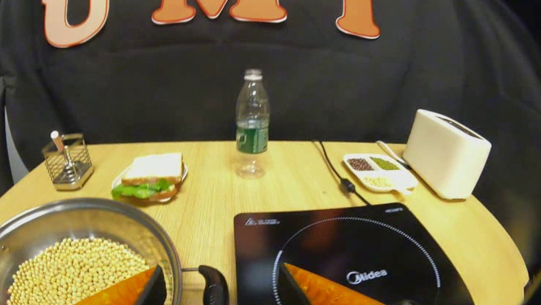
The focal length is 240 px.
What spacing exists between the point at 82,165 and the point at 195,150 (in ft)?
0.942

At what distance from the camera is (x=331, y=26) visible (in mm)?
566

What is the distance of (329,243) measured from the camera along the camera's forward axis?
0.248 meters

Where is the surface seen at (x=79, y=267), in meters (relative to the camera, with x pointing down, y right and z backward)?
(0.161, -0.228, -0.183)

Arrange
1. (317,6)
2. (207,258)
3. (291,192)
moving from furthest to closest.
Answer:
(317,6), (291,192), (207,258)

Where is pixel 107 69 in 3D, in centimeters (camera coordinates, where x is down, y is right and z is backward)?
(-27.5, -42.7, -49.4)

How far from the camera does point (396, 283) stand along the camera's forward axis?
0.187 m

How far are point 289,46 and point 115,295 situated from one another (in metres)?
0.658

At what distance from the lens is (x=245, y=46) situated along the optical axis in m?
0.557

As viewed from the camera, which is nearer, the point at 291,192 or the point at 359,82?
the point at 291,192

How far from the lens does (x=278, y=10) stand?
0.525 meters

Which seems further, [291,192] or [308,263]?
[291,192]

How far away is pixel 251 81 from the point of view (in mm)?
398

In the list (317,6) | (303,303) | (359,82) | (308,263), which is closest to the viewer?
(303,303)

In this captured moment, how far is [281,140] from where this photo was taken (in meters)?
0.699

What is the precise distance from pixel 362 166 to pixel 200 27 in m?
0.548

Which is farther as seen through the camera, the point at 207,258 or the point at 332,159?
the point at 332,159

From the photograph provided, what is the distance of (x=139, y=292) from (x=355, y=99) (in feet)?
2.392

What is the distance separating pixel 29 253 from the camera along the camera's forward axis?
15.8 centimetres

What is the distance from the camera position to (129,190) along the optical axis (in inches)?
14.34

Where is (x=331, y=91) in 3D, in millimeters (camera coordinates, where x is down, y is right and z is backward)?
(-200, 184, -654)

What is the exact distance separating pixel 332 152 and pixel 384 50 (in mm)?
425

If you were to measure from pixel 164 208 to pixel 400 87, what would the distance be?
79.6cm
